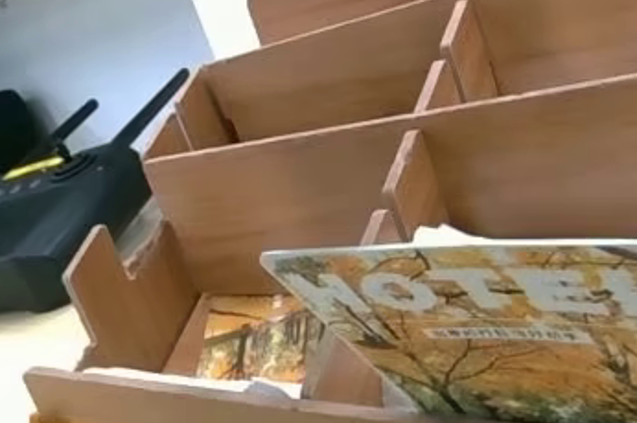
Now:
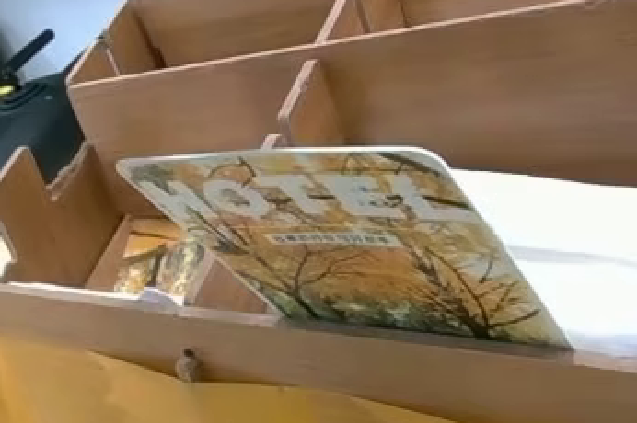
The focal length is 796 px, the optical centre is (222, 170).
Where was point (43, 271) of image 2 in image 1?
[122, 354]
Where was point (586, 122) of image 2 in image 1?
out of view
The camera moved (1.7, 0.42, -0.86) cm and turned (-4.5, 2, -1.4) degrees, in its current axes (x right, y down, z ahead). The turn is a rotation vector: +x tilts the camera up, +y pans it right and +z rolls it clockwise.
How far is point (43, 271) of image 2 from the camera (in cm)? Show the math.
Match in image 1: (122, 354)
Lens distortion: small
Without the rotation = (122, 354) rotated by (4.5, -2, 1.4) degrees = (92, 287)
Parallax in x = 92 - 43 = 49 px
Pixels from centre = 92 - 222 = -130 px
Depth = (focal length × move right - pixels from centre × move ahead) / parallax = (796 × 1.7 - (-130) × (-0.86)) / 49 = (1353.2 - 111.8) / 49 = 1241.4 / 49 = 25.3 cm
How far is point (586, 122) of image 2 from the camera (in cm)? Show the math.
Match in image 1: out of view, so can't triangulate
Depth by eye ≈ 17.1 cm
